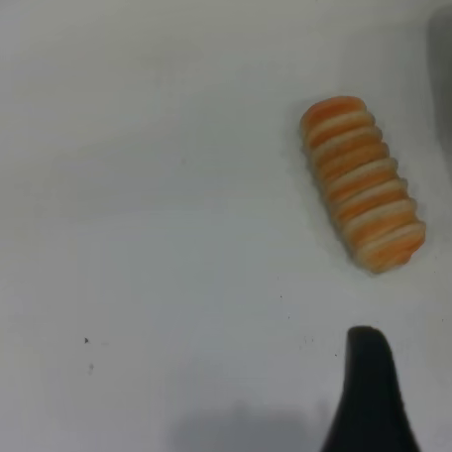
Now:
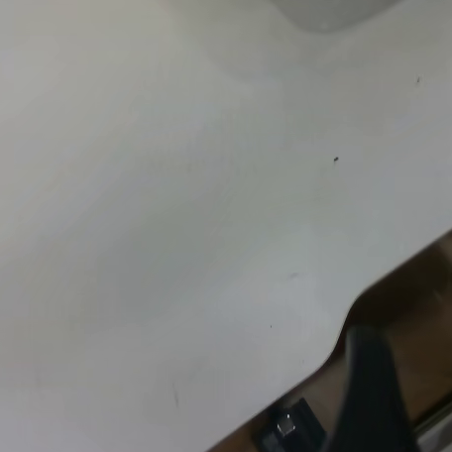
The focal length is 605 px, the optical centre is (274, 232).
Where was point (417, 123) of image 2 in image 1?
out of view
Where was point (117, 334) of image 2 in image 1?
out of view
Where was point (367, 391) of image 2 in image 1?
on the gripper
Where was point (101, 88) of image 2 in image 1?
[276, 255]
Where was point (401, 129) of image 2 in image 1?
out of view
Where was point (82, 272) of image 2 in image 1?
[211, 425]
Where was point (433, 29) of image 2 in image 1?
out of view
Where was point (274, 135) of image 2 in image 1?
[418, 353]
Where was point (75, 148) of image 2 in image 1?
[238, 304]
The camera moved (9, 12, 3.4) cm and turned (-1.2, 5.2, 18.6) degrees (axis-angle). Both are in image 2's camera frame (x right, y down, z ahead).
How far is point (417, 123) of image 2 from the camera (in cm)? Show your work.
Match in image 1: out of view, so can't triangulate
Estimated depth: about 44.5 cm
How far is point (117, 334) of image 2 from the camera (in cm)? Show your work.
Match in image 1: out of view, so can't triangulate
Estimated depth: about 40.3 cm
